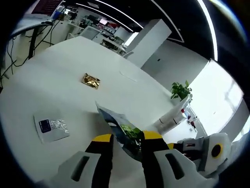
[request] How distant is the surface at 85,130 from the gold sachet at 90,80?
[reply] The distance is about 0.17 meters.
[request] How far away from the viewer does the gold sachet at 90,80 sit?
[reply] I'd say 0.26 meters.
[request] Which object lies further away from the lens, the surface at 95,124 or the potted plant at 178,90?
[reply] The potted plant at 178,90 is deeper.
